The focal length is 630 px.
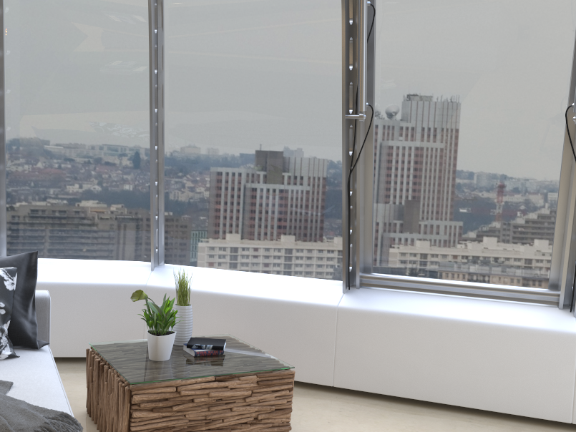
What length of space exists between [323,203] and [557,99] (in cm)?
175

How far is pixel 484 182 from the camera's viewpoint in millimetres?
4463

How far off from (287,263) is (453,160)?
5.01 feet

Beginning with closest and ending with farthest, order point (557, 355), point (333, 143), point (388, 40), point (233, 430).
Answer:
point (233, 430)
point (557, 355)
point (388, 40)
point (333, 143)

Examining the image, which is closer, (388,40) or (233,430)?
(233,430)

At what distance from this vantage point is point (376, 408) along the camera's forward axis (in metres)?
4.26

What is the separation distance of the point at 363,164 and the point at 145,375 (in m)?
2.18

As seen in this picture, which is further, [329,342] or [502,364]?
[329,342]

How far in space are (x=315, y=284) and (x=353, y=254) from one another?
37 centimetres

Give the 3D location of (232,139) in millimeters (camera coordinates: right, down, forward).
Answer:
(-430, -593, 4938)

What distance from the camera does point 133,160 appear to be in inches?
203

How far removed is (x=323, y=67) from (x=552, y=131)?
1.60 meters

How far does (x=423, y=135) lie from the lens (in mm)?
4496

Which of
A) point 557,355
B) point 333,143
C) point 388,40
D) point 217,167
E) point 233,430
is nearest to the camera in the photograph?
point 233,430

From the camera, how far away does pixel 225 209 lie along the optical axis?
5.14 m

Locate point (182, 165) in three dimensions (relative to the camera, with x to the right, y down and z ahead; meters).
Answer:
(-0.86, -0.41, 5.14)

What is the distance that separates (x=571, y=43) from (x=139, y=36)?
3.02 metres

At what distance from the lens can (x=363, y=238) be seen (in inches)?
188

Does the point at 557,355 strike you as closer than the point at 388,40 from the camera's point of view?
Yes

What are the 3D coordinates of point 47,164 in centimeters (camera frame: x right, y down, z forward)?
(-192, -41, 500)

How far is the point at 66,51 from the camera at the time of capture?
4.76 meters

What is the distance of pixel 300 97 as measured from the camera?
4.68 meters

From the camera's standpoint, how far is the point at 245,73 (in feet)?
15.6
